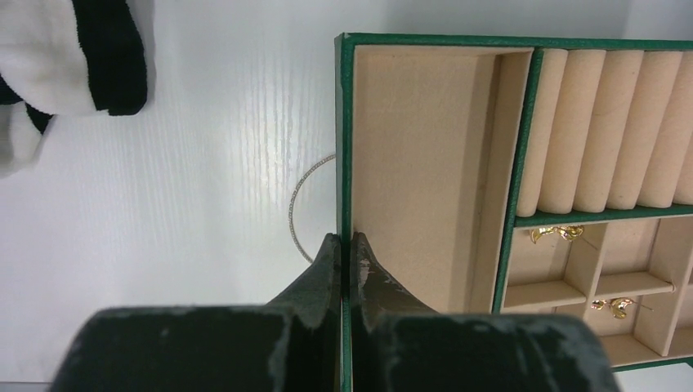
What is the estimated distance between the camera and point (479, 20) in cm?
23.4

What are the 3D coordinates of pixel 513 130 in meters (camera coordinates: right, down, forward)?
(0.058, -0.024, 0.127)

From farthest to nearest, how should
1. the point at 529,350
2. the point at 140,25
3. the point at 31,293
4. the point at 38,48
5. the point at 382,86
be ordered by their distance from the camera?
the point at 31,293
the point at 140,25
the point at 38,48
the point at 382,86
the point at 529,350

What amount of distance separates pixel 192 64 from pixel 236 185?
88 millimetres

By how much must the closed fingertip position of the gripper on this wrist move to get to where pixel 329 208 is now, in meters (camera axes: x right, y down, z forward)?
(-0.015, -0.010, 0.123)

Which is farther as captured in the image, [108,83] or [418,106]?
[108,83]

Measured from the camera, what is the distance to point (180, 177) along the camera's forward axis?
0.262 meters

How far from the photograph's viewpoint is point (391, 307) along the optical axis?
0.075 m

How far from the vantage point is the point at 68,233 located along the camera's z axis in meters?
0.273

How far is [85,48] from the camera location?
21.2 cm

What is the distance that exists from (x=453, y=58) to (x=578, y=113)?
5.1 centimetres

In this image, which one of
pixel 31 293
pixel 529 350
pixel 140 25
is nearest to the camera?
pixel 529 350

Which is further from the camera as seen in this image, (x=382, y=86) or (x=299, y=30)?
(x=299, y=30)

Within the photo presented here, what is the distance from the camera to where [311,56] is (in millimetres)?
238

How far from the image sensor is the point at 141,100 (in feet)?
0.766

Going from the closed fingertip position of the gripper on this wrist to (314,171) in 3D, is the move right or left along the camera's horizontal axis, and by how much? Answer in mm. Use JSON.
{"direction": "left", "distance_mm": 26}

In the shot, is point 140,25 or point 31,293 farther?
point 31,293

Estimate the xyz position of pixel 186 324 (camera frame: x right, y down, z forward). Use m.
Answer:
(-0.016, 0.012, 0.033)

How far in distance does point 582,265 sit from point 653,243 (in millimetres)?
43

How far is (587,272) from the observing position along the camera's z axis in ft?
0.522

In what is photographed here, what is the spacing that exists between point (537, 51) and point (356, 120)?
0.218 feet

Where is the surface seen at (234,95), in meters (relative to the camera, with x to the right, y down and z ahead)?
(-0.082, -0.071, 0.245)

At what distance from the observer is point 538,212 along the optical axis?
0.471 feet

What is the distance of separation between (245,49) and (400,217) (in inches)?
6.64

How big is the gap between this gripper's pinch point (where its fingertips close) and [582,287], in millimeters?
112

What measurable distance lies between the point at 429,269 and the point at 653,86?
0.364 ft

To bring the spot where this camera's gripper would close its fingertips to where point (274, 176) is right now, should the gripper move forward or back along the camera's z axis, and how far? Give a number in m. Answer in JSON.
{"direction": "forward", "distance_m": 0.114}
